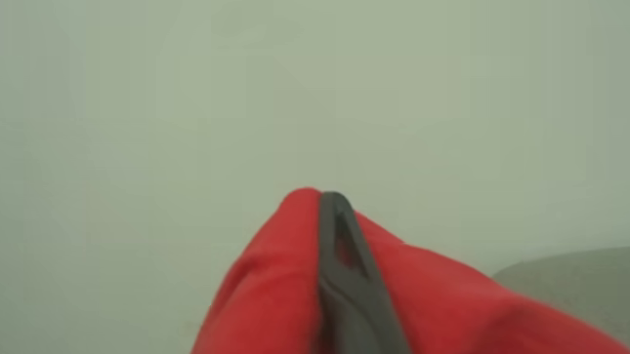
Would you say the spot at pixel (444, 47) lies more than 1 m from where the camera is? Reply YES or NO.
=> NO
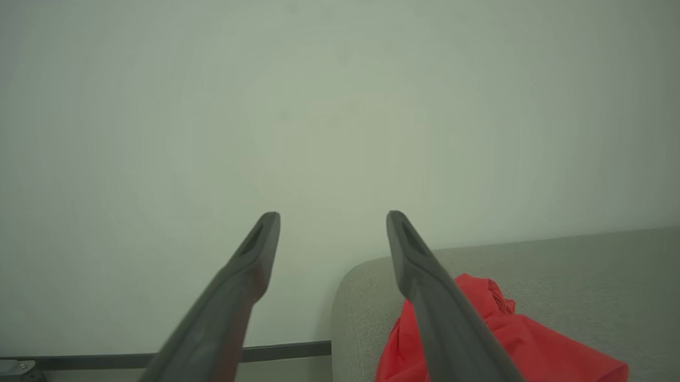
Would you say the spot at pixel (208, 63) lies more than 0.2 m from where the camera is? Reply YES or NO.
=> YES
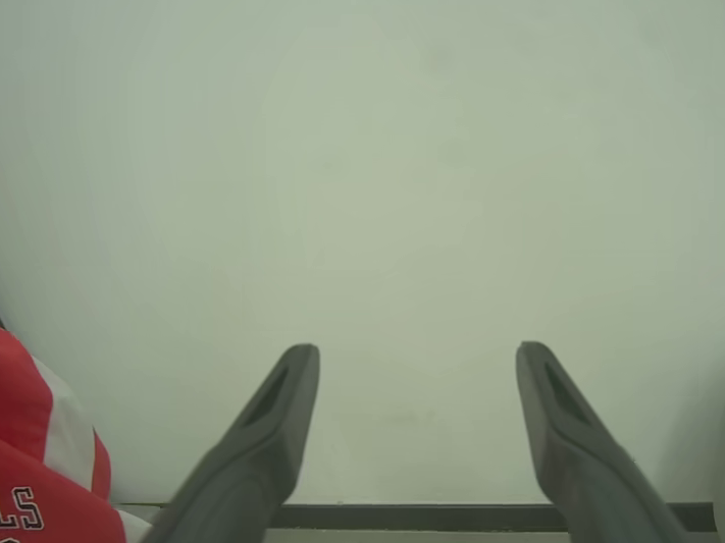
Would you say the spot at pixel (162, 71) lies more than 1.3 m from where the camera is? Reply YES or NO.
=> NO
